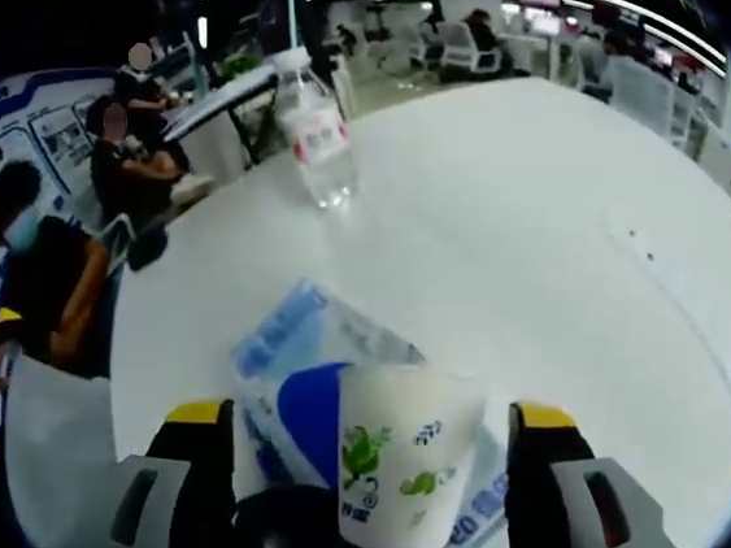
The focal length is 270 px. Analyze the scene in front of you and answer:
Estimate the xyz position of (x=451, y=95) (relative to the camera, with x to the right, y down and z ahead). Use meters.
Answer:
(0.185, -0.391, 0.489)

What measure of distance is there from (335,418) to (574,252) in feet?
0.791

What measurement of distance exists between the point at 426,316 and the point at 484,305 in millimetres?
45

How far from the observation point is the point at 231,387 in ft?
0.632

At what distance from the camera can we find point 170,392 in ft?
0.649

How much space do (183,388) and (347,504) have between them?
7.80 inches

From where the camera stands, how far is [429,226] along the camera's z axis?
9.97 inches

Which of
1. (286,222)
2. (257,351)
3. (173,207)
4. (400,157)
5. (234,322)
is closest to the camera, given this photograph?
(257,351)

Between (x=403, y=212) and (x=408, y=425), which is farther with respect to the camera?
(x=403, y=212)

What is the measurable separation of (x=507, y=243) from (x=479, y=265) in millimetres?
38

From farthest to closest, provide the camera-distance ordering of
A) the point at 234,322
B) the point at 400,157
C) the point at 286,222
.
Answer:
the point at 400,157 > the point at 286,222 > the point at 234,322

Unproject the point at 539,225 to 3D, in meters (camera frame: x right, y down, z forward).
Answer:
(0.168, -0.049, 0.226)

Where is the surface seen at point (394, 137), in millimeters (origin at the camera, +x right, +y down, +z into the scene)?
(44, -212, 388)

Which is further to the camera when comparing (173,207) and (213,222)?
(173,207)

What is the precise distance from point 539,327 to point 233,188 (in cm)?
45.5

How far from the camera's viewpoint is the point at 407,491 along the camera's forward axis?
78 mm

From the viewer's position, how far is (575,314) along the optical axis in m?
0.167

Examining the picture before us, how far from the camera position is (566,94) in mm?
469

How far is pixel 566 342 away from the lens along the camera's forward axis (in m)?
0.157

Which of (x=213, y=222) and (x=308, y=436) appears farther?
(x=213, y=222)

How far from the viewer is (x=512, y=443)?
0.081 metres

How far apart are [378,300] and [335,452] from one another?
0.387 feet

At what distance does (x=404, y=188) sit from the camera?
29.7 centimetres
